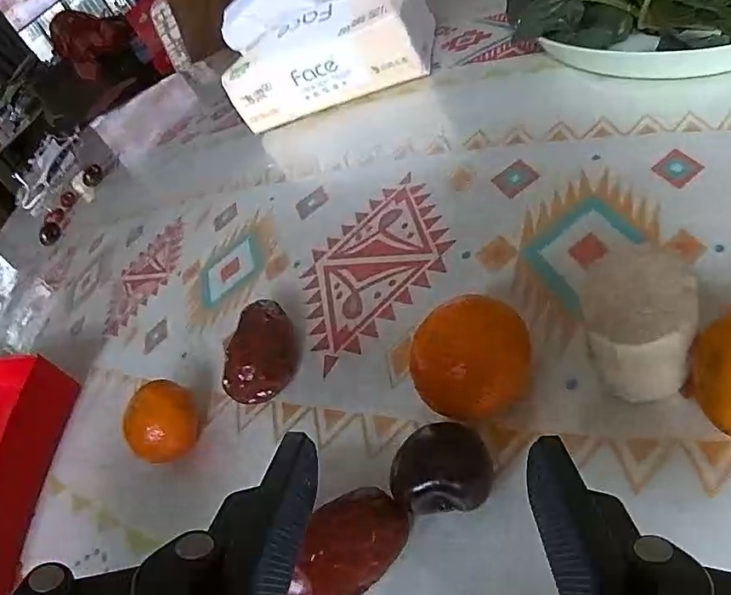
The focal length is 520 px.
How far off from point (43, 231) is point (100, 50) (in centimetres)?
325.3

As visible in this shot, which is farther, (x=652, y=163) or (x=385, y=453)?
(x=652, y=163)

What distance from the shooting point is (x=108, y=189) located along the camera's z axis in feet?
1.646

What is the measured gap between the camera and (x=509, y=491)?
0.134 m

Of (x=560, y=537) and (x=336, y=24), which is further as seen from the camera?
(x=336, y=24)

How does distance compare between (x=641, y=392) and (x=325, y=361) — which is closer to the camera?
(x=641, y=392)

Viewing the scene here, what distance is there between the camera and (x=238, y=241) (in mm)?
288

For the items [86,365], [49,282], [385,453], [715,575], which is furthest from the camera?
[49,282]

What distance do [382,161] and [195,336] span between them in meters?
0.131

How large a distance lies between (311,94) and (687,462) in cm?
30.5

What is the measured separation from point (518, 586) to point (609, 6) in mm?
260

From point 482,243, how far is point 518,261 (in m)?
0.019

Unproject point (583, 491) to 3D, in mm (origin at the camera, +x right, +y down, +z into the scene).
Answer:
(41, 37, 89)

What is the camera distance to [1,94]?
3049mm

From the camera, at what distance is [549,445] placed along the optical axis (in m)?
0.107

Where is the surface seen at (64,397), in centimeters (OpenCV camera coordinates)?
(-17.9, 5.7, 26.7)

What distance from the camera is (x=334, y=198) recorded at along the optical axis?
0.874 feet

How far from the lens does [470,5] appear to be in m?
0.371

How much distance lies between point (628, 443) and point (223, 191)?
0.293 m

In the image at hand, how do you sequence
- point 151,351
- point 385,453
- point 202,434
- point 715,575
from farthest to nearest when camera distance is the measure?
point 151,351, point 202,434, point 385,453, point 715,575

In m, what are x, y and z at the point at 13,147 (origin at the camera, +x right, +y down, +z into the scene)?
(-2.801, -1.175, 3.310)

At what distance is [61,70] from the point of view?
286.7cm

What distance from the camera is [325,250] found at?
242 mm
